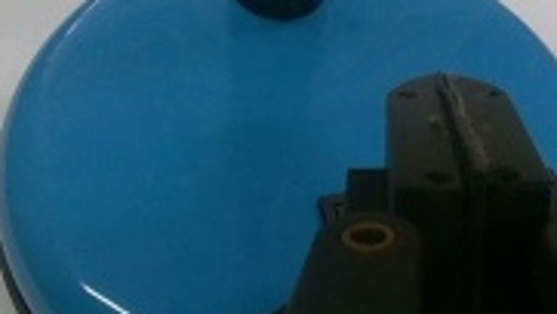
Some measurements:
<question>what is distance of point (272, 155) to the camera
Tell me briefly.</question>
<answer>Around 5.7 in.</answer>
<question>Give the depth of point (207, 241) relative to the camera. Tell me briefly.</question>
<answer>Its depth is about 5.2 in.</answer>
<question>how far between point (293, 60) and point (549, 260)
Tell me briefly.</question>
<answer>Somewhere around 4.0 in.</answer>
